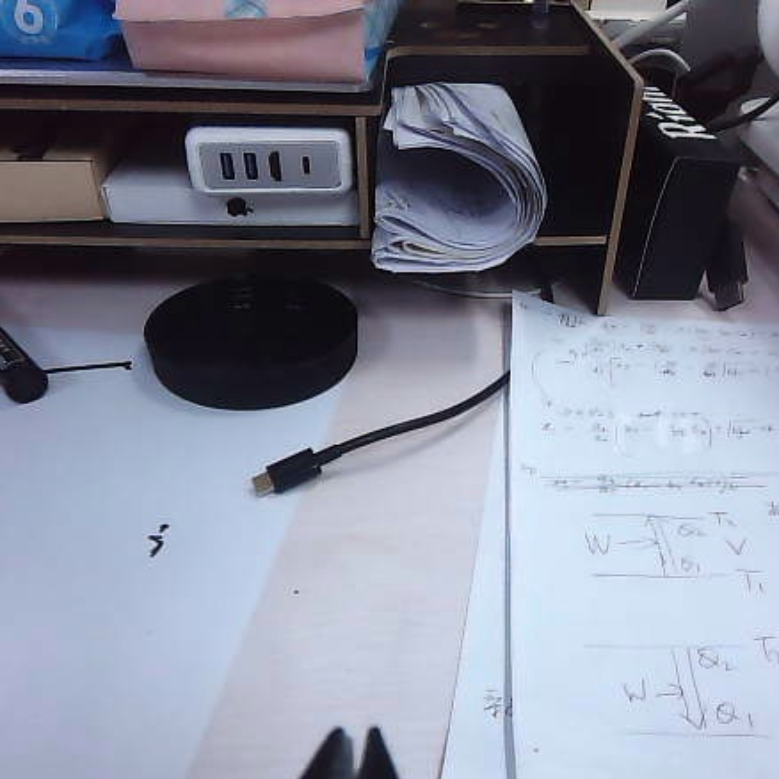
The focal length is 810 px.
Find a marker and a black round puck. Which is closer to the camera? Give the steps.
Marker: pixel (22, 377), depth: about 35.6 cm
Black round puck: pixel (258, 342), depth: about 39.4 cm
Compare the depths: 35.6 < 39.4
Answer: marker
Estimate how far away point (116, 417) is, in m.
0.354
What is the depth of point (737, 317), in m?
0.446
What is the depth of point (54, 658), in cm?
25.1
